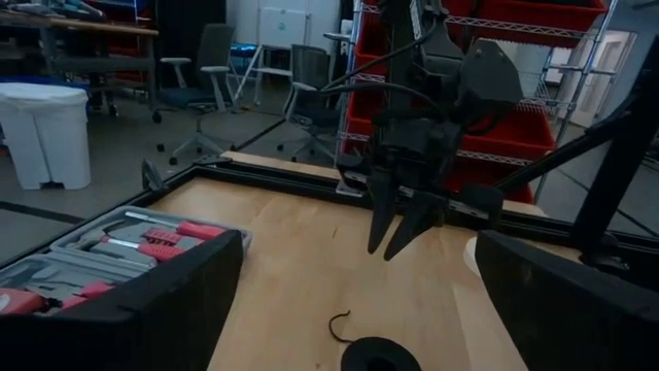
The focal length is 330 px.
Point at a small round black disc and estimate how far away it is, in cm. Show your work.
Position in the image: (374, 355)
Opposite edges: (343, 353), (411, 353)
Apparent size = 411 - 343 = 68 px
Physical size: about 6.2 cm
Distance from the camera = focal length * physical size / apparent size = 330 * 6.2 / 68 = 30.1 cm
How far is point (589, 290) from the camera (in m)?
0.067
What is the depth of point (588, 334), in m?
0.067
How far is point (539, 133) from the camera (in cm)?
193.1
